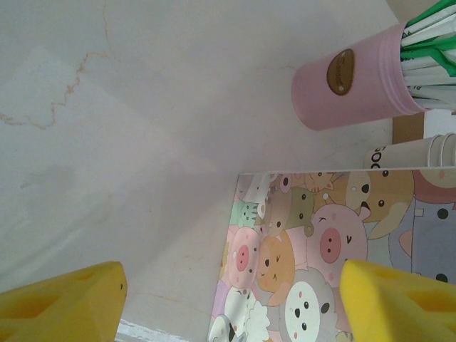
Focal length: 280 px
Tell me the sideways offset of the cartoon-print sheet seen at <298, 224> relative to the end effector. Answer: My estimate is 59mm right.
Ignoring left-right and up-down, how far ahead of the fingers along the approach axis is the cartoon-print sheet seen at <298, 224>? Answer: 133mm.
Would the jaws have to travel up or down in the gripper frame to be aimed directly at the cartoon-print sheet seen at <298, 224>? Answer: It's down.
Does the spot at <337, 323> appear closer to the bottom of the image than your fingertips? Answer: Yes.
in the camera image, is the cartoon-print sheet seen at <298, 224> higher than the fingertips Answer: Yes.
